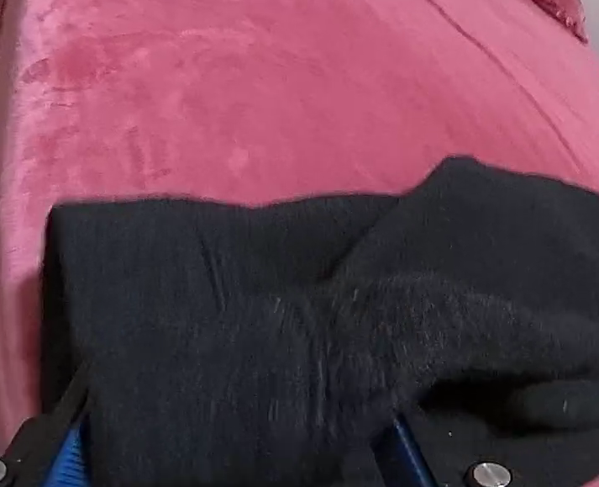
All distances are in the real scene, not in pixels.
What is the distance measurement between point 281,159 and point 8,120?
0.553 feet

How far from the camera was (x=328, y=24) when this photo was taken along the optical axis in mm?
454

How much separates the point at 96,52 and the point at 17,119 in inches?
3.11

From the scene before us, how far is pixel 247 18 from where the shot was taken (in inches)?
15.86

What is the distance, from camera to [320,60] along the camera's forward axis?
1.322 feet

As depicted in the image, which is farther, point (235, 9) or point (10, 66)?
point (235, 9)

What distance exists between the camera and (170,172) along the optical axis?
269 millimetres

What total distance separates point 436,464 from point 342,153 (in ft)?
0.886

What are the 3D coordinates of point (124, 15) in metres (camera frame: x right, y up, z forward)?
(-0.128, 0.172, 0.345)

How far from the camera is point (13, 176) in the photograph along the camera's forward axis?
0.793 feet

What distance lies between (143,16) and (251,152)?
0.512 ft

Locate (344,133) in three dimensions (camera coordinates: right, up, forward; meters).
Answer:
(0.032, 0.076, 0.352)

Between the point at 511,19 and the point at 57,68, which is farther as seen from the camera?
the point at 511,19

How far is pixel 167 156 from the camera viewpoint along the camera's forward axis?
0.275 meters

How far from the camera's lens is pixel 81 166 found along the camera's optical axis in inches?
9.96

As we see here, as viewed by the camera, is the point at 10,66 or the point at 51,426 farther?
the point at 10,66

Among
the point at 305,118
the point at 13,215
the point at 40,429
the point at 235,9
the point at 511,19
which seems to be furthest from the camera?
the point at 511,19

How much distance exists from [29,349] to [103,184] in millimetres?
94

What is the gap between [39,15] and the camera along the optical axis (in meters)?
0.323

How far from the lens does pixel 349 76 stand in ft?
1.328

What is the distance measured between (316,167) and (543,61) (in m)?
0.704

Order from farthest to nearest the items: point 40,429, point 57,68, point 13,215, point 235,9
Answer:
point 235,9, point 57,68, point 13,215, point 40,429

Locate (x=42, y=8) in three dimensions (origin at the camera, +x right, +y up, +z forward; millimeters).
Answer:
(-192, 180, 329)
